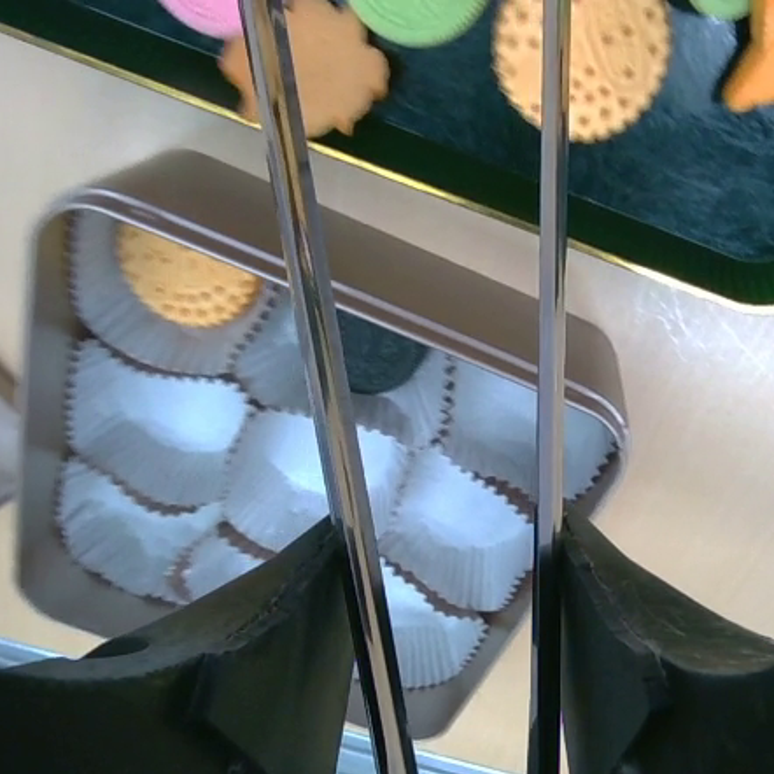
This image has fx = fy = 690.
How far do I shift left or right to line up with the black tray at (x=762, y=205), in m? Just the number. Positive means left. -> -0.095
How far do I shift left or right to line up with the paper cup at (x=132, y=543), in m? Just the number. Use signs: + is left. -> +0.147
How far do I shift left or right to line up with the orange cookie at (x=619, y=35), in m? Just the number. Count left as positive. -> -0.043
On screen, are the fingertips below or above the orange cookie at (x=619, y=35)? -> below
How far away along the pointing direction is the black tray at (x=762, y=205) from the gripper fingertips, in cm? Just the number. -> 11.0
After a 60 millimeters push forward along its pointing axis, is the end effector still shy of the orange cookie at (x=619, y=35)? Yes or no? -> yes
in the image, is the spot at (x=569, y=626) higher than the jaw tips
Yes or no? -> no
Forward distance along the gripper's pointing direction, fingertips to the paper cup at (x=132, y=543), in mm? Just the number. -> 74
